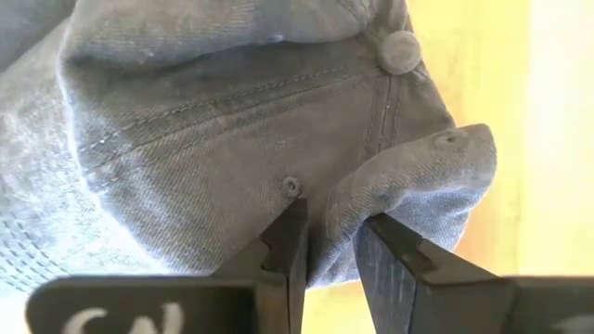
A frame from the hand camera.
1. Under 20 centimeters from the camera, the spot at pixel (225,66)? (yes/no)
Yes.
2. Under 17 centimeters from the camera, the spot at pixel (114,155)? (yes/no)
Yes.
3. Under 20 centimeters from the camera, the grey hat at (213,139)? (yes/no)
Yes.
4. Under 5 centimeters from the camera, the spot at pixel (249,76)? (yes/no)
No.
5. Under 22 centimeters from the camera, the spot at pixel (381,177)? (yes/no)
Yes.
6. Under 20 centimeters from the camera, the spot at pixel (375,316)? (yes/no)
Yes.
